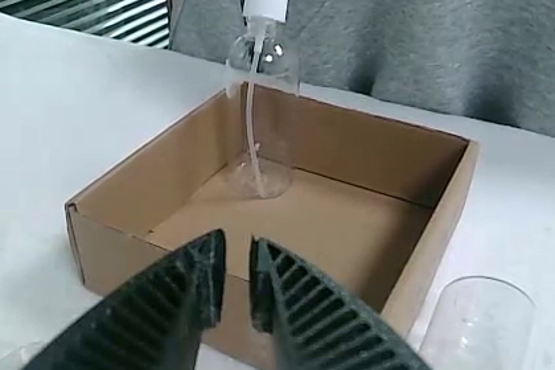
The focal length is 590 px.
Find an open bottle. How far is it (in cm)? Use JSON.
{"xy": [476, 340], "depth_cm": 28.1}
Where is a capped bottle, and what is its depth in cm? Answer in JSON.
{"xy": [260, 102], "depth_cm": 34.5}
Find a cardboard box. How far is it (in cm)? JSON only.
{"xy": [114, 246], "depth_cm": 26.6}
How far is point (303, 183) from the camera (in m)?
0.388
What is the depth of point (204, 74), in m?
0.540
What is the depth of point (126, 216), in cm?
31.1
